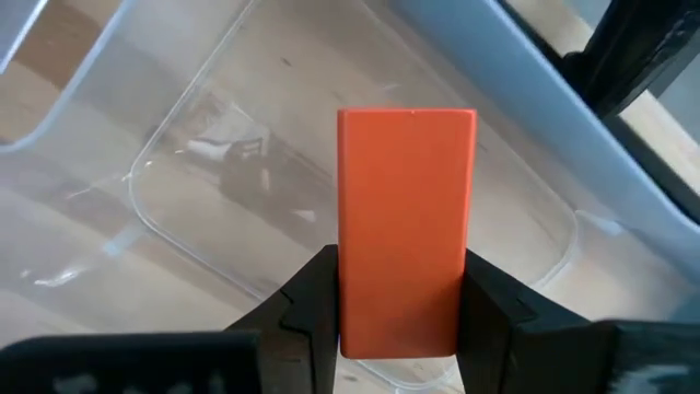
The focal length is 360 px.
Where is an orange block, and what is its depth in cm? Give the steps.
Position in the image: (407, 231)
Opposite edges: (406, 108), (406, 358)
Size in the image = 358 - 108 = 250 px
Physical size ≈ 5.9 cm
Distance from the camera = focal length * physical size / size in the image = 360 * 5.9 / 250 = 8.5 cm
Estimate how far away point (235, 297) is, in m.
0.160
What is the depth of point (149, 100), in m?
0.131
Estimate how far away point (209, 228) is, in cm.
15.1
